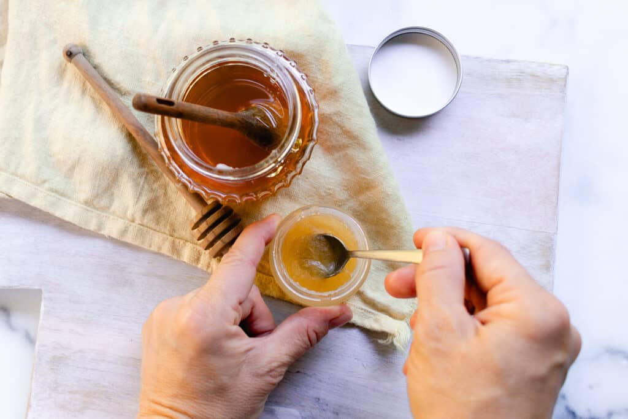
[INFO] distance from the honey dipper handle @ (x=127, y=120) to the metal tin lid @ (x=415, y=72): 19 cm.
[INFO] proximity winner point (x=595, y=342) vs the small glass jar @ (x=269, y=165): The small glass jar @ (x=269, y=165).
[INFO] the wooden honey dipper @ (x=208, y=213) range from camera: 43 cm.
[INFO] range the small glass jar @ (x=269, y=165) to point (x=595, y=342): 28 cm.
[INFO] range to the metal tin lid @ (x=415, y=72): 47 cm.
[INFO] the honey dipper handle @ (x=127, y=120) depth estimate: 44 cm.
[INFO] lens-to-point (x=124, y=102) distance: 46 cm.
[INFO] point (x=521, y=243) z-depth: 47 cm.
